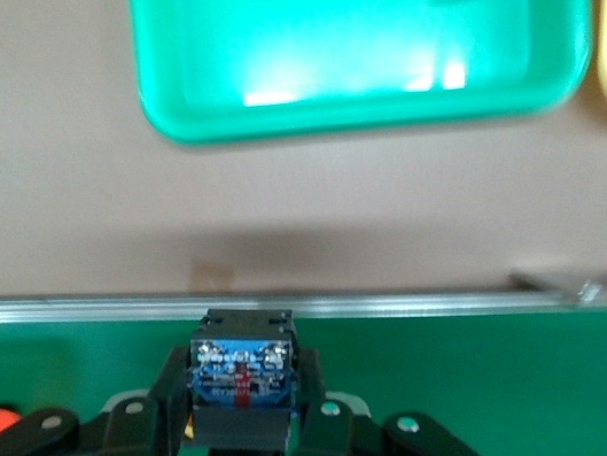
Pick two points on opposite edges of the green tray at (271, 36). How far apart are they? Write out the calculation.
True size ~ 25.2 cm
Edges: (134, 39), (589, 39)
Size in pixels = 589 - 134 = 455 px
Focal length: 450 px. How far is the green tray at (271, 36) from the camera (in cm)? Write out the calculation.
Distance from the camera = focal length * true size / size in pixels = 450 * 25.2 / 455 = 24.9 cm
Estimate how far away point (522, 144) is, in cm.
26.7
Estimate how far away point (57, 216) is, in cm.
29.9
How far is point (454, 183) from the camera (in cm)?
27.3
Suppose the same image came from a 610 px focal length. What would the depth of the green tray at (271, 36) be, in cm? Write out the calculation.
Distance from the camera = focal length * true size / size in pixels = 610 * 25.2 / 455 = 33.8 cm
